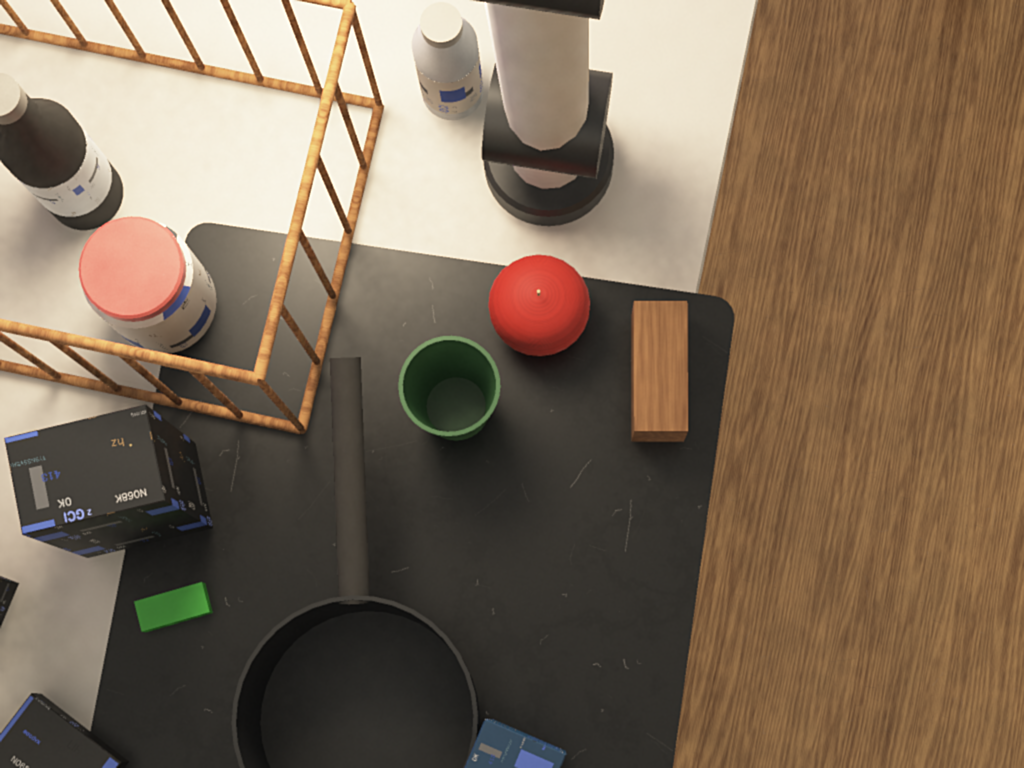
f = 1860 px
* **the bottle seen at (447, 62) or point (797, 287) farther away:** point (797, 287)
* **distance camera to the block seen at (173, 607):** 1.38 m
* **camera-nearest of the jar seen at (147, 284) and point (777, 728):** the jar seen at (147, 284)
* **sensor-to-point (488, 169) distance:** 1.41 m
